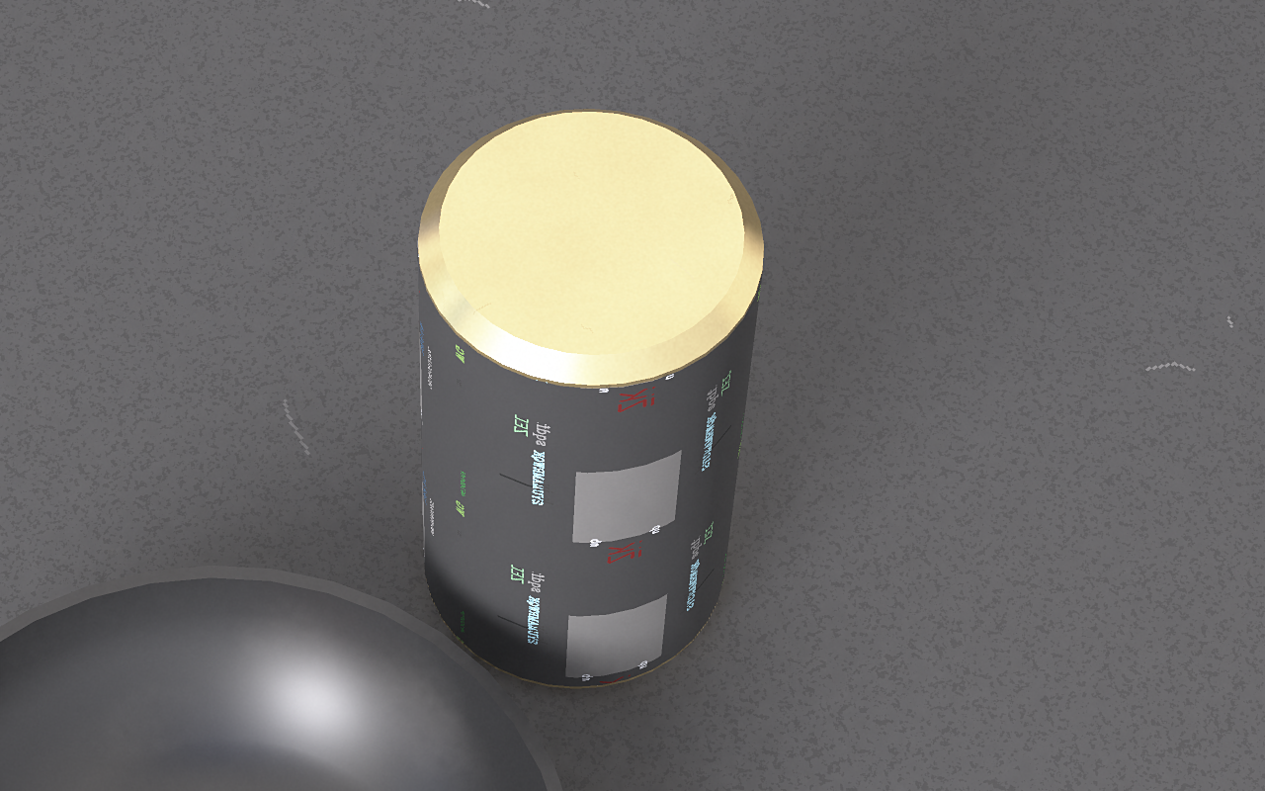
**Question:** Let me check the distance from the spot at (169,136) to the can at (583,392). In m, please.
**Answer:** roughly 0.214 metres

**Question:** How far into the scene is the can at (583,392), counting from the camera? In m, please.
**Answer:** roughly 0.606 metres

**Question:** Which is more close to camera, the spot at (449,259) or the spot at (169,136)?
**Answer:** the spot at (449,259)

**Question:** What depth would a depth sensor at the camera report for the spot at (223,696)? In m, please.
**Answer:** roughly 0.682 metres

